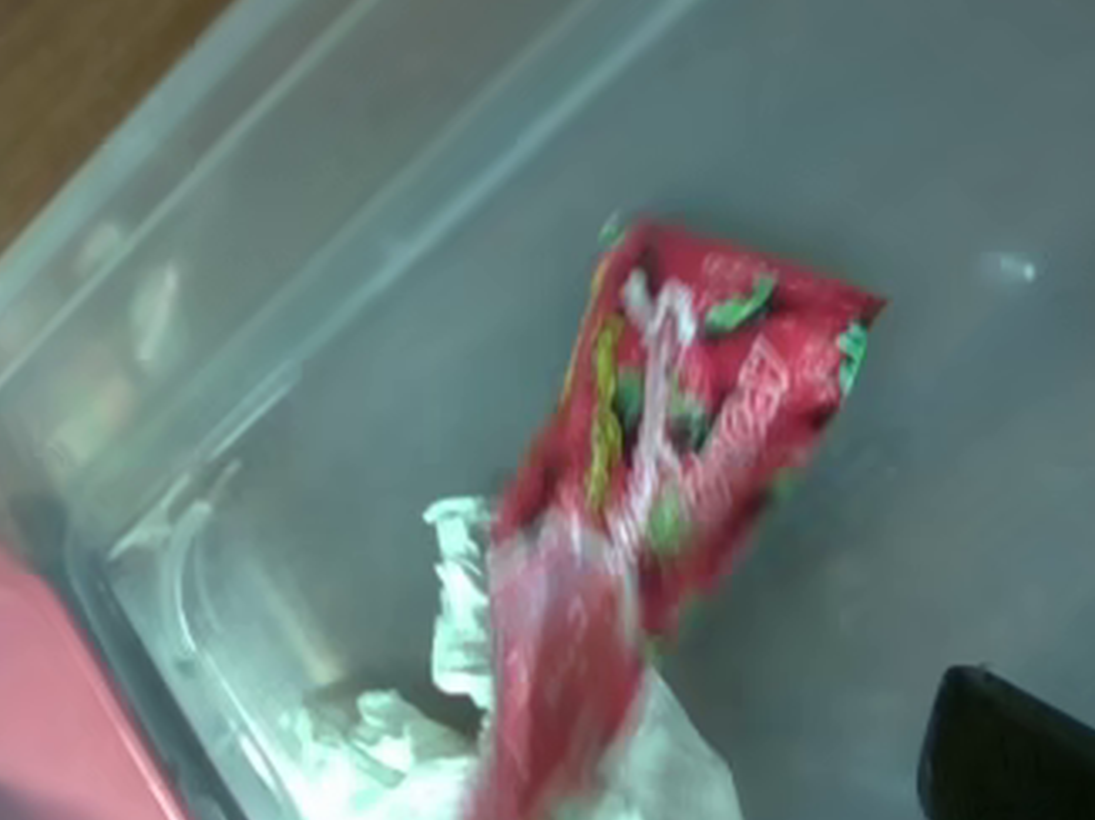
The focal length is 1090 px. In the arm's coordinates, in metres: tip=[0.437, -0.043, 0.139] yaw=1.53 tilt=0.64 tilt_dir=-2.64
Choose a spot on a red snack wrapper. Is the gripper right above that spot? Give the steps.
Red snack wrapper: at (700, 441)
Spot straight below the gripper: (601, 583)
Error right in the image ≈ 0.017 m
Error up in the image ≈ 0.023 m
Image right, in the arm's axes = (cos(yaw), sin(yaw)) = (cos(1.53), sin(1.53)) = (0.041, 0.999)
Image up, in the arm's axes = (-sin(yaw), cos(yaw)) = (-0.999, 0.041)
Move = error right × image right + error up × image up = 0.017 × (0.041, 0.999) + 0.023 × (-0.999, 0.041) = (-0.022, 0.018) m
New position = tip + move = (0.437, -0.043) + (-0.022, 0.018) = (0.415, -0.025) m
Length of the move = √((-0.022)² + 0.018²) = 0.028 m
Lined up (within 0.02 m)? 0.028 ≥ 0.02, so no
